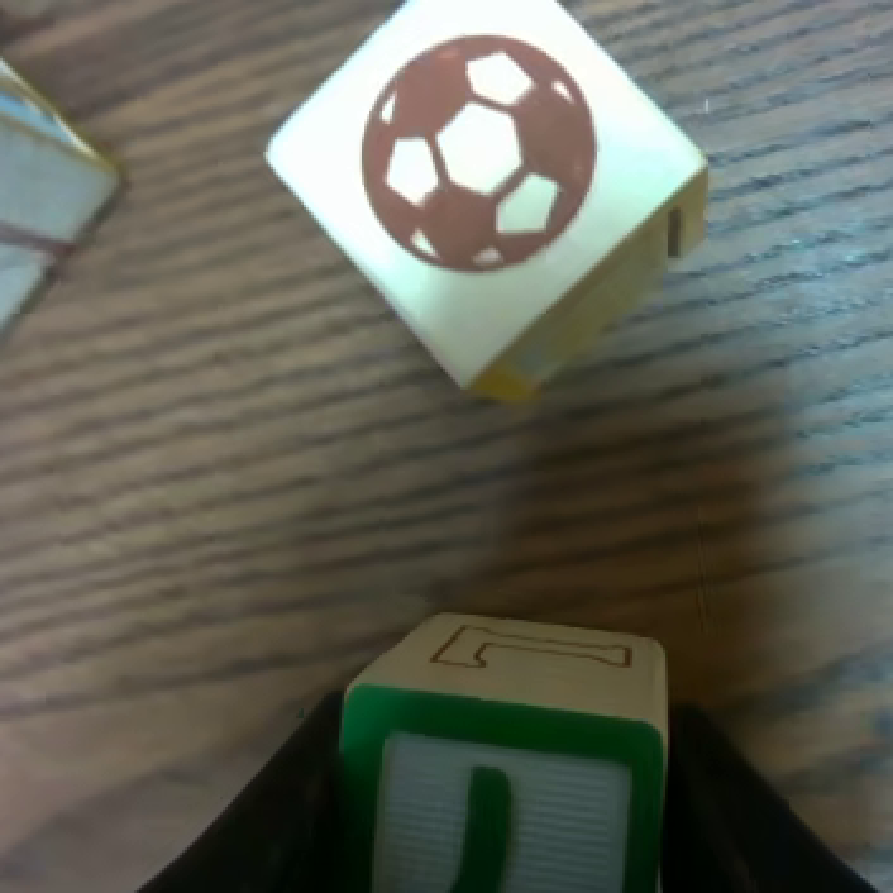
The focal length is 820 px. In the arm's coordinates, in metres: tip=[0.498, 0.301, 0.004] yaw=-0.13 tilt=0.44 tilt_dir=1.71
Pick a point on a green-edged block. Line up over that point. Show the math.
Green-edged block: pixel (504, 684)
Going straight down, the gripper lands at: (537, 743)
Gap right in the picture ≈ -0.001 m
Gap up in the picture ≈ 0.012 m
Picture right, in the arm's axes = (cos(yaw), sin(yaw)) = (cos(-0.13), sin(-0.13)) = (0.992, -0.130)
Picture up, in the arm's axes = (-sin(yaw), cos(yaw)) = (0.130, 0.992)
Move = gap right × picture right + gap up × picture up = -0.001 × (0.992, -0.130) + 0.012 × (0.130, 0.992) = (0.001, 0.012) m
Target = tip + move = (0.498, 0.301) + (0.001, 0.012) = (0.499, 0.313) m
Length of the move = √(0.001² + 0.012²) = 0.012 m
Lined up before the move (within 0.02 m)? 0.012 < 0.02, so yes
